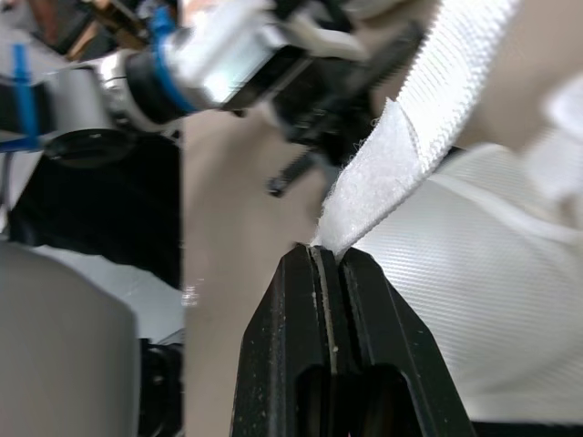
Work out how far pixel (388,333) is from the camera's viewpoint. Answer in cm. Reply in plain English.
The distance between the camera and pixel (388,333) comes out to 6.1 centimetres.
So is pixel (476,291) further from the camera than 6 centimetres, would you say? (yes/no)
Yes.
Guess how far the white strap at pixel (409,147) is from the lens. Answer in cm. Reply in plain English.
The scene depth at the white strap at pixel (409,147) is 6.7 centimetres.
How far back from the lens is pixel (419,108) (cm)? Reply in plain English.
The camera is separated from pixel (419,108) by 6.6 centimetres.
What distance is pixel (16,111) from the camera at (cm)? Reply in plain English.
From the lens, pixel (16,111) is about 24.6 centimetres away.
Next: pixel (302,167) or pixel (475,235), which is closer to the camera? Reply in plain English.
Of the two, pixel (302,167) and pixel (475,235), the one nearest the camera is pixel (475,235).
